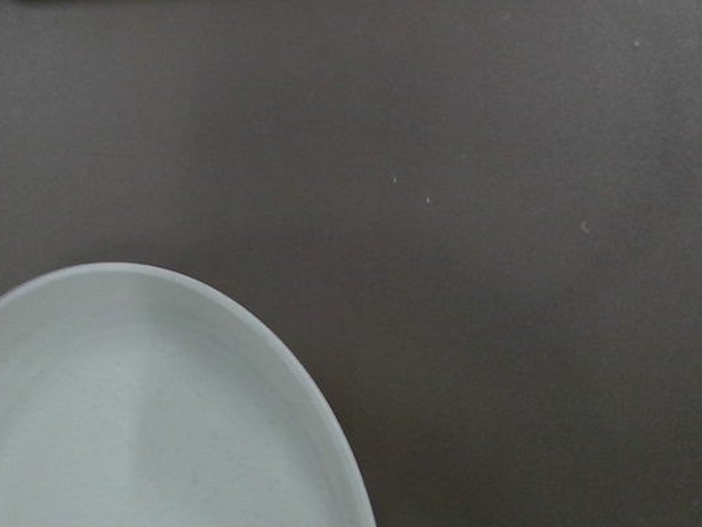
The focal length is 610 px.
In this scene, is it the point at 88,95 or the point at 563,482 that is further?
the point at 88,95

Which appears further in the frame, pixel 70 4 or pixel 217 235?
pixel 70 4

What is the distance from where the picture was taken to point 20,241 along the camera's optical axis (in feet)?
0.84

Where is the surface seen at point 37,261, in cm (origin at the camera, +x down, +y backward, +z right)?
(-0.1, -25.2, -13.2)

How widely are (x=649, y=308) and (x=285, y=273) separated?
123 mm

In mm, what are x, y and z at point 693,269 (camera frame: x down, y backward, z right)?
(2, -196, 107)

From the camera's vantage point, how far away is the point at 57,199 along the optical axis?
0.844 ft

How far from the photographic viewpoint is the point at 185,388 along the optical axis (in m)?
0.21

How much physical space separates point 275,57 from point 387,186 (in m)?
0.07

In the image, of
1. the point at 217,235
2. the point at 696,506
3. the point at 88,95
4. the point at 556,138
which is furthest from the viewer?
the point at 88,95

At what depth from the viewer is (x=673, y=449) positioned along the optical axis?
185mm

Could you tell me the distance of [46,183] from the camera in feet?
0.85

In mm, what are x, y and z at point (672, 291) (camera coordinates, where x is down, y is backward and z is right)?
(9, -195, 101)

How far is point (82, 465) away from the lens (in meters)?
0.22

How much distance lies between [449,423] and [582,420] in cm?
4.1

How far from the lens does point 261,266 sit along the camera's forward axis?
229mm

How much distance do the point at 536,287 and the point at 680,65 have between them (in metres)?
0.09

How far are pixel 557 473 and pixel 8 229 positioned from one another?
9.36 inches

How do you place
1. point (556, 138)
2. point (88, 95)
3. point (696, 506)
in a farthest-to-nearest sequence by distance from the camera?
point (88, 95)
point (556, 138)
point (696, 506)

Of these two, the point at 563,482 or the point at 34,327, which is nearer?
the point at 563,482

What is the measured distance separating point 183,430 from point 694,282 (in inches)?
6.90

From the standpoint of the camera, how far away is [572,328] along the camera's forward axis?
19.9 centimetres

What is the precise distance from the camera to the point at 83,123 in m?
0.26
